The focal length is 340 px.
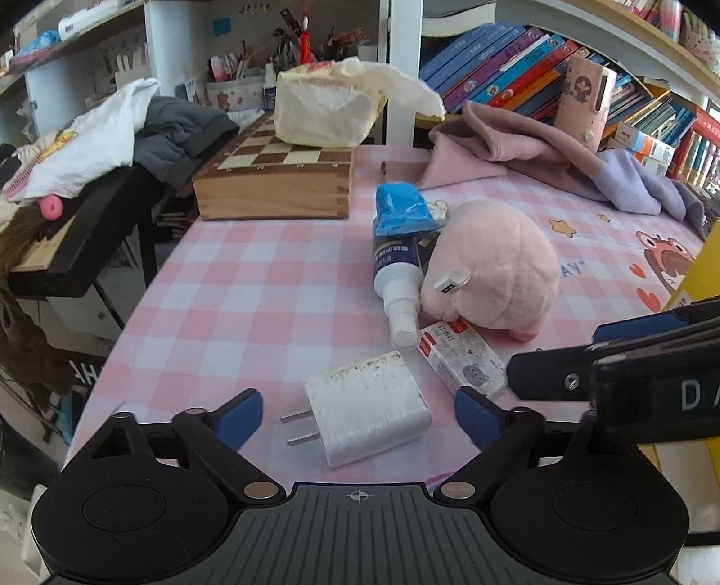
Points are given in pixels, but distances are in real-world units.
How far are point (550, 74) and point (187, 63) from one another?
66.8 cm

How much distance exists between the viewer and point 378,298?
0.754 ft

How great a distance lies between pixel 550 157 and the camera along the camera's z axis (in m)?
0.36

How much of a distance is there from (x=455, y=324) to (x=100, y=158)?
1.445 ft

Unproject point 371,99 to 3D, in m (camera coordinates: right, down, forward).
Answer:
(0.010, -0.191, 0.261)

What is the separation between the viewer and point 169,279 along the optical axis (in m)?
0.24

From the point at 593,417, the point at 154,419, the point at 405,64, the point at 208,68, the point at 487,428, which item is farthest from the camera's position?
the point at 208,68

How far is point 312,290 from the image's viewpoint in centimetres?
23.3

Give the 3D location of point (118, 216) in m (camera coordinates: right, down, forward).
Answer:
(-0.287, -0.111, 0.310)

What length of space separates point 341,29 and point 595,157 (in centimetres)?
51.5

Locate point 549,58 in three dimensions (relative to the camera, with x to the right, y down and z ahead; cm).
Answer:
(31.0, -41.6, 36.9)

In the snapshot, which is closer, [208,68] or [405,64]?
[405,64]

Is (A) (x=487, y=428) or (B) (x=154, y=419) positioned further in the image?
(B) (x=154, y=419)

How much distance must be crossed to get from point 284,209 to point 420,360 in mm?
184

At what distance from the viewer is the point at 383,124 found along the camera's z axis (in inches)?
17.03

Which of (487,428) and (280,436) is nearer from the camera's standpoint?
(487,428)

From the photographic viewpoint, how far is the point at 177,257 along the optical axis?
0.26 m

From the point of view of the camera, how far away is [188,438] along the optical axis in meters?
0.07

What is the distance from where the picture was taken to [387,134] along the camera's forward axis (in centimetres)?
43.4

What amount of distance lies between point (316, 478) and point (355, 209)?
9.45 inches

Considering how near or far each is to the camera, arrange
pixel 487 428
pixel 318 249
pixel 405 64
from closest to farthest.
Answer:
pixel 487 428 → pixel 318 249 → pixel 405 64

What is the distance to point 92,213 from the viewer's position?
0.28 m

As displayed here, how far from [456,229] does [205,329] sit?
16.8cm
